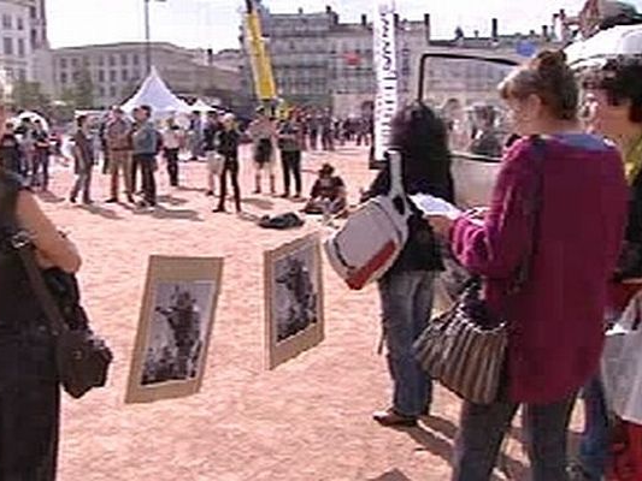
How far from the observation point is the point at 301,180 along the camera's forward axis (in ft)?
69.8

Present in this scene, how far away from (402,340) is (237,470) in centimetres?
103

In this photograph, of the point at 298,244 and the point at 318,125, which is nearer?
the point at 298,244

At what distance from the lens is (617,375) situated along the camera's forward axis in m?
3.75

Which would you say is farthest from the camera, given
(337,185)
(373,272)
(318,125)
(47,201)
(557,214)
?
(318,125)

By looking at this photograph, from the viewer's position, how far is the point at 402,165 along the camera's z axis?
4.93 metres

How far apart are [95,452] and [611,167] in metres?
3.11

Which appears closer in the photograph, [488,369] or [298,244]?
[488,369]

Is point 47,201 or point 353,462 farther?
point 47,201

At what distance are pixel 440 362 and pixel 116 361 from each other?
414cm

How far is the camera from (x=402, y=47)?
18.8 metres

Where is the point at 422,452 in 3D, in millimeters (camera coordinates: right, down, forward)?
(475, 998, 5161)

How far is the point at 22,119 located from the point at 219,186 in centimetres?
538

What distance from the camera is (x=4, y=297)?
10.4 feet

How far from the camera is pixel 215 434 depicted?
5.51 metres

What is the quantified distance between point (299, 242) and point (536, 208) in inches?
99.0

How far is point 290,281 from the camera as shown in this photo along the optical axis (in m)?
5.41

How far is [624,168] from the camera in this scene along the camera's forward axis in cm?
331

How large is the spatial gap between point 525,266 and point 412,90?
4.89 metres

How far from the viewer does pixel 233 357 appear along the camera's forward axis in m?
7.23

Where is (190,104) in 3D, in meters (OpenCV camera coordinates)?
(-6.10, -6.41, 51.44)

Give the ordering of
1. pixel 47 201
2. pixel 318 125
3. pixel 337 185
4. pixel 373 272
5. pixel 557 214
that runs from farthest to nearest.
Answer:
pixel 318 125, pixel 47 201, pixel 337 185, pixel 373 272, pixel 557 214

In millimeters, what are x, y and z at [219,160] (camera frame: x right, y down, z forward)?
(-1715, -1357, 18593)
